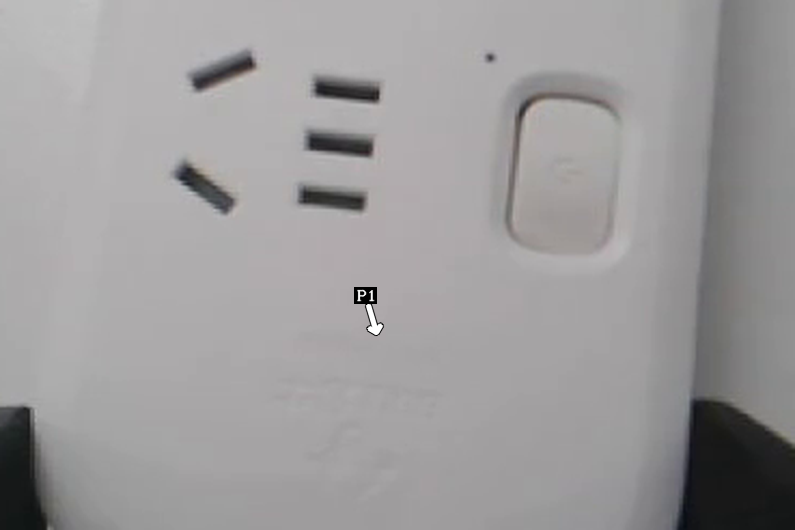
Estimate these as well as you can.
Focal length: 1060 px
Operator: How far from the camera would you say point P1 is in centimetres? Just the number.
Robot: 10.5
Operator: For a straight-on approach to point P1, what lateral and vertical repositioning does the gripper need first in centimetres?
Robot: right 0.1; up 2.6
